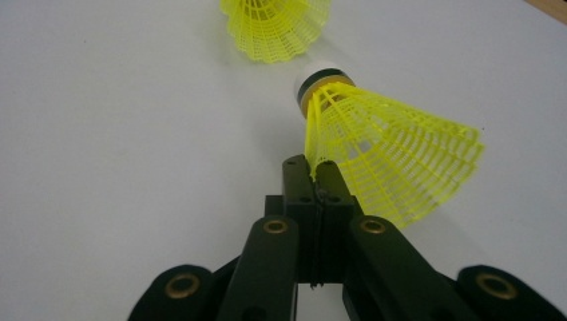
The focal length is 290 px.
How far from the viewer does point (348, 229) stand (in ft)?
0.233

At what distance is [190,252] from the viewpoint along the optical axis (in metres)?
0.128

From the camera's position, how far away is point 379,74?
19.9 cm

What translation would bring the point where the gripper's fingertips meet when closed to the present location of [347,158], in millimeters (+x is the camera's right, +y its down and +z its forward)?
(23, -7, 33)

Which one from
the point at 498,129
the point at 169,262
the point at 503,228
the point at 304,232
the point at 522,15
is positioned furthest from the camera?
the point at 522,15

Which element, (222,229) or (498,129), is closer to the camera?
(222,229)

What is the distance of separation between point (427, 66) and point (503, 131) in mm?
66

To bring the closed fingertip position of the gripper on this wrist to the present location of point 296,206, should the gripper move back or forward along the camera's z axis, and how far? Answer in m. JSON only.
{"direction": "back", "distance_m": 0.036}

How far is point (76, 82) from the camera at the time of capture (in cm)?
17.2

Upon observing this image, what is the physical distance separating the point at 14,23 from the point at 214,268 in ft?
0.705

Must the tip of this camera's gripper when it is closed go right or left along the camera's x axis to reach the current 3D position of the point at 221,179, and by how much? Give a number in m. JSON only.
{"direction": "left", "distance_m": 0.040}

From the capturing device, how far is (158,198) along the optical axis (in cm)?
13.9

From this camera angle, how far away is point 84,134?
154 mm

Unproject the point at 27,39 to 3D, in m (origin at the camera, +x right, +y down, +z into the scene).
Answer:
(-0.165, -0.078, 0.187)

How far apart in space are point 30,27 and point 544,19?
40.5cm

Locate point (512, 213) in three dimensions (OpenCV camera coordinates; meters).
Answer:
(0.121, 0.028, 0.151)

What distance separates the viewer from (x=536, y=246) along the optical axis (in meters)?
0.143

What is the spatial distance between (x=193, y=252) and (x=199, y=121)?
7.3 centimetres

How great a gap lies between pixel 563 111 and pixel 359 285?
0.729 ft

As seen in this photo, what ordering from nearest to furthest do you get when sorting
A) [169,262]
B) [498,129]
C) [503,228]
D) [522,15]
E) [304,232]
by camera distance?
[304,232]
[169,262]
[503,228]
[498,129]
[522,15]

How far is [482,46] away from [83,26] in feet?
0.969

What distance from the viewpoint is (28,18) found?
0.649 ft

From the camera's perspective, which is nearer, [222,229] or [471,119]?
[222,229]

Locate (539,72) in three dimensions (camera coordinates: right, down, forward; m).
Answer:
(0.191, -0.065, 0.215)

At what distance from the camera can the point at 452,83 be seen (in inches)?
7.88

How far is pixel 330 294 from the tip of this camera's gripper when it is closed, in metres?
0.051

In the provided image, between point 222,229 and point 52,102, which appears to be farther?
point 52,102
